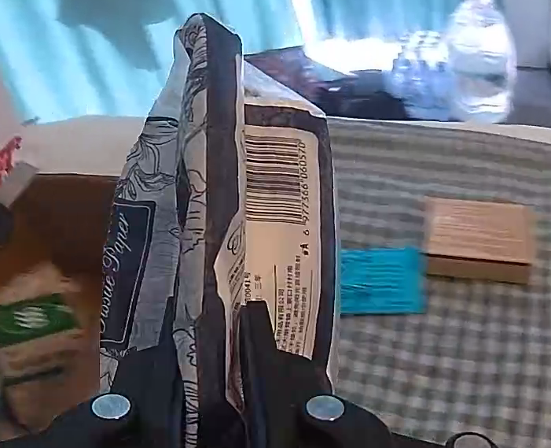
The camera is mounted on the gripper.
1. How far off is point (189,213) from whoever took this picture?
4.4in
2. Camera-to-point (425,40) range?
68.6in
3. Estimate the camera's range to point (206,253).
4.2in
